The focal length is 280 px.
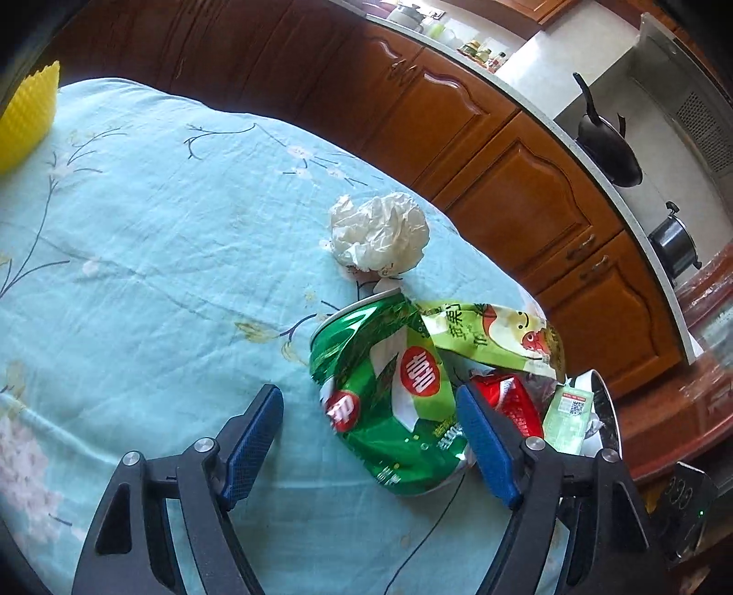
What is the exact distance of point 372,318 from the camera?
0.138m

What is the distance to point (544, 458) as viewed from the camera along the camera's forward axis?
0.214ft

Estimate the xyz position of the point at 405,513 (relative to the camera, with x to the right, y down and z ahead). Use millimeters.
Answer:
(21, 118, 137)

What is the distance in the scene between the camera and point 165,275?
0.131 metres

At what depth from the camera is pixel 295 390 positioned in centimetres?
14.6

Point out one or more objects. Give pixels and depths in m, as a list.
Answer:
- crushed green can (389,389): 0.138 m

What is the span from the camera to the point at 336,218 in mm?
204

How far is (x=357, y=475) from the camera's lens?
0.450 ft

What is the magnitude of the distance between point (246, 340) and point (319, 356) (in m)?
0.043

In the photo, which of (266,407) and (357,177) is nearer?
(266,407)

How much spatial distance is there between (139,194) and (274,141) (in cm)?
16.9

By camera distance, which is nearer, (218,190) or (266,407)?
(266,407)

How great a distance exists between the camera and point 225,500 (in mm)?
59

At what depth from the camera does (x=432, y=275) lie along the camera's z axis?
282 mm

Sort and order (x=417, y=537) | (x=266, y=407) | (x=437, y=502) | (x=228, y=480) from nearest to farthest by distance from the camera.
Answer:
(x=228, y=480), (x=266, y=407), (x=417, y=537), (x=437, y=502)

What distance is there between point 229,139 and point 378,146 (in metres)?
0.912

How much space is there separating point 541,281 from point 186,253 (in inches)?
34.68

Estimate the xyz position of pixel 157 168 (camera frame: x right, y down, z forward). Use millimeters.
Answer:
(-171, -118, 157)
